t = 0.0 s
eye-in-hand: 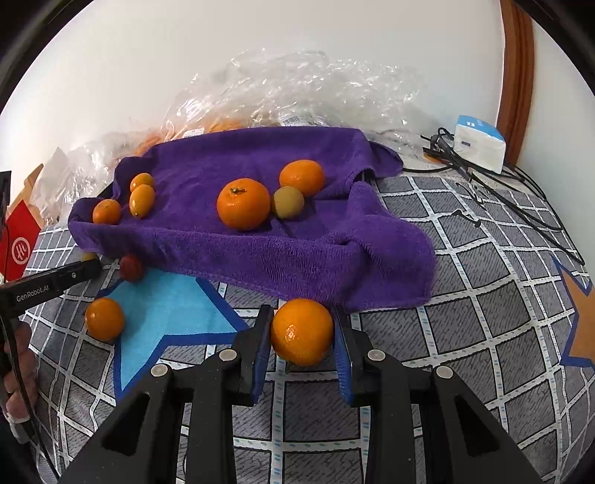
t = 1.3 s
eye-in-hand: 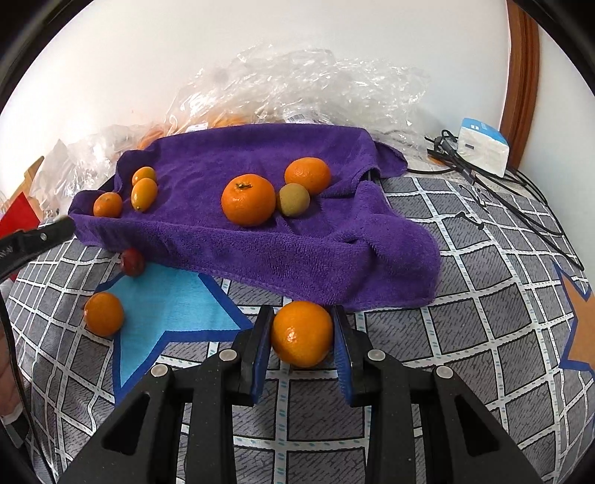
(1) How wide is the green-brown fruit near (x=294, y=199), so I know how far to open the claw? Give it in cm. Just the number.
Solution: 2.5
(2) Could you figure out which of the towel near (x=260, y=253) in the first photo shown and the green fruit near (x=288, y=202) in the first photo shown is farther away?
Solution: green fruit
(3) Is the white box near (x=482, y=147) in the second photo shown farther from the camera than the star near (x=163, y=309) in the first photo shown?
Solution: Yes.
